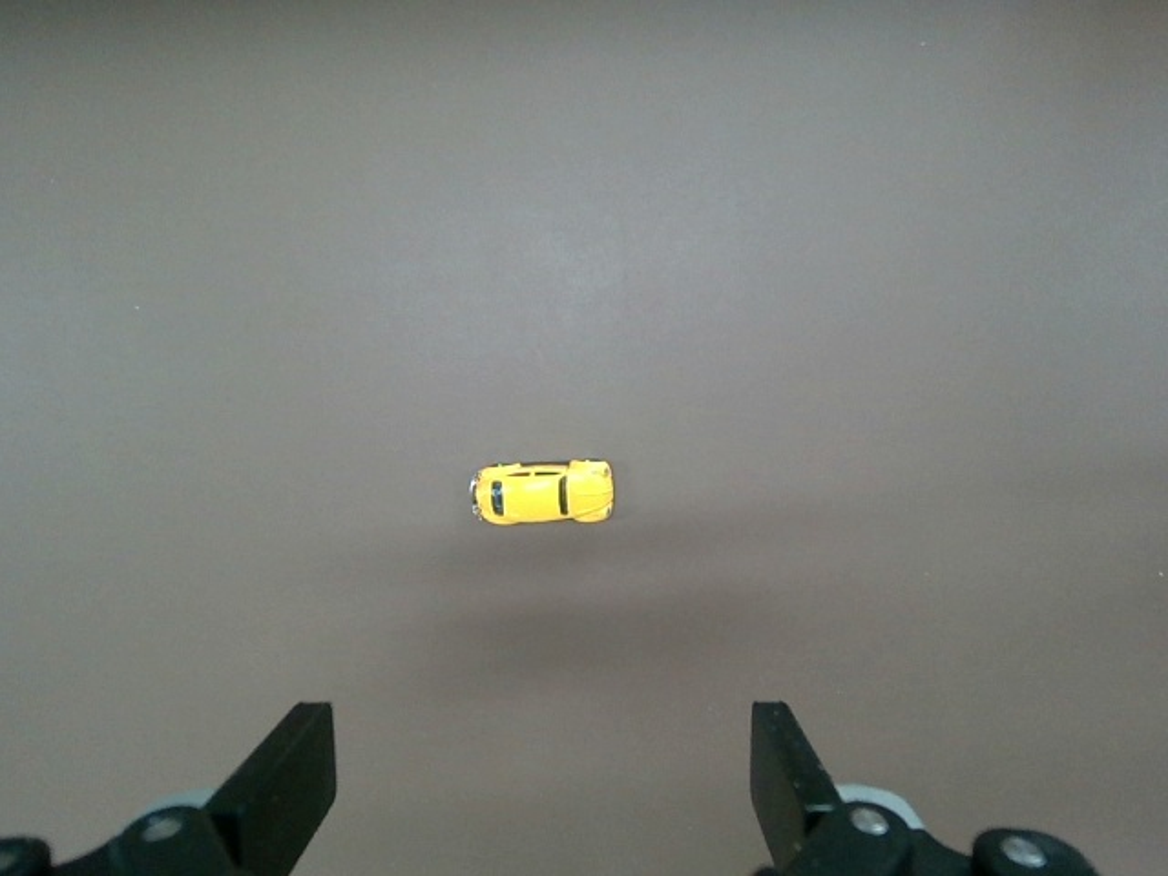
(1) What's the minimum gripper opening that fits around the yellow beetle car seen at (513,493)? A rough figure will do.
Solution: Approximately 4 cm
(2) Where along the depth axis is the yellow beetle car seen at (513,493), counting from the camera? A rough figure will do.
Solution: Approximately 53 cm
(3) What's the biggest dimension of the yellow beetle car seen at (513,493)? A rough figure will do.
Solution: Approximately 11 cm
